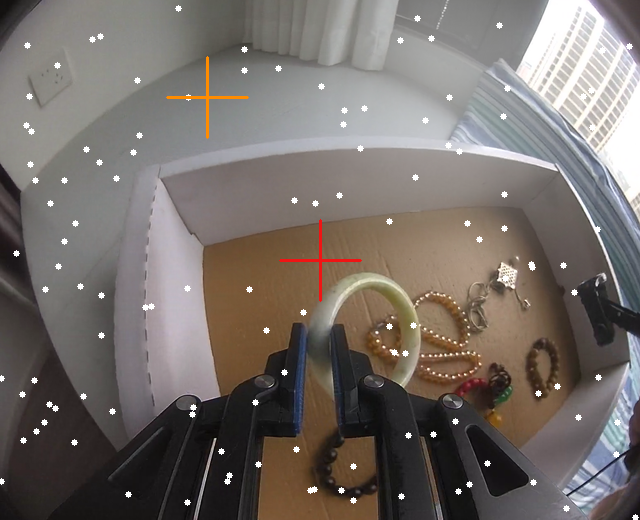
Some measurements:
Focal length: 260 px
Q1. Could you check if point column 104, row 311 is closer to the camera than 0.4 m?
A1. yes

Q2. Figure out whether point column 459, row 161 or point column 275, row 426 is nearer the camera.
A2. point column 275, row 426

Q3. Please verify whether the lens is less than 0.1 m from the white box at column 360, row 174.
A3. no

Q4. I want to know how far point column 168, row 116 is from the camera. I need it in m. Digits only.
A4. 0.317

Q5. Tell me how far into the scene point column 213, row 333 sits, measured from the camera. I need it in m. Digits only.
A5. 0.187

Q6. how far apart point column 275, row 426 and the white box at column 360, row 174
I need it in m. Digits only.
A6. 0.176

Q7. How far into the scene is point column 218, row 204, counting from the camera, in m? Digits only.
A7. 0.177

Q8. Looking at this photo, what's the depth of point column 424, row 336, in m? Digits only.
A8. 0.200

